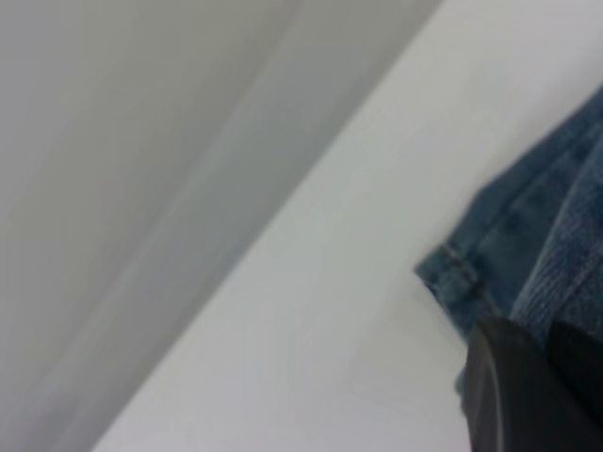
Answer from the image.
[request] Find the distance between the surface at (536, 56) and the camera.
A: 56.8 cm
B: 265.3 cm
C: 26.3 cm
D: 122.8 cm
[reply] C
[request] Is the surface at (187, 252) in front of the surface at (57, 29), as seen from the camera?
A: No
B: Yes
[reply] A
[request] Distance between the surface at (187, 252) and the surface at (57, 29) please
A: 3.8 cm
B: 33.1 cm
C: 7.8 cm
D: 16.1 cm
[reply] D
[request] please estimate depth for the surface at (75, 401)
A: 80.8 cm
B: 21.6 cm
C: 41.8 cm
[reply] C
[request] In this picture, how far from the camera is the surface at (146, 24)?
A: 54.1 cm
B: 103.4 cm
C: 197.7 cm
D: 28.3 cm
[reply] D
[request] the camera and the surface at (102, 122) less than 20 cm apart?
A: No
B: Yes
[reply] A
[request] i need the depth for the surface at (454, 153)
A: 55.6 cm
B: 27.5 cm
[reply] B
